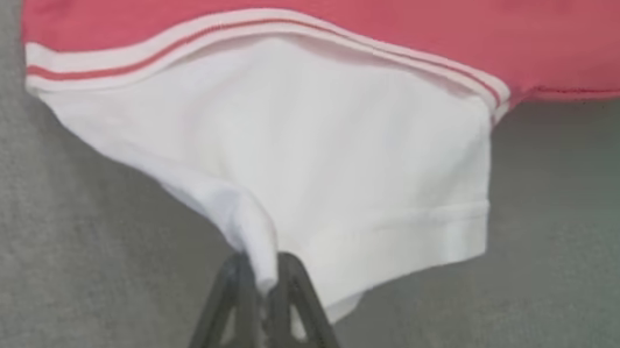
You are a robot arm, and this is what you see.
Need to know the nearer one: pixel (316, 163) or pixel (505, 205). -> Should be pixel (316, 163).
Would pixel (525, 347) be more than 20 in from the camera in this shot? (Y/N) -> N
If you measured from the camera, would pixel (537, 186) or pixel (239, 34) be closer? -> Pixel (239, 34) is closer to the camera.
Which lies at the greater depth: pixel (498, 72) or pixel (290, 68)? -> Pixel (498, 72), it's more distant.
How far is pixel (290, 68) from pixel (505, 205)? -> My estimate is 5 in.
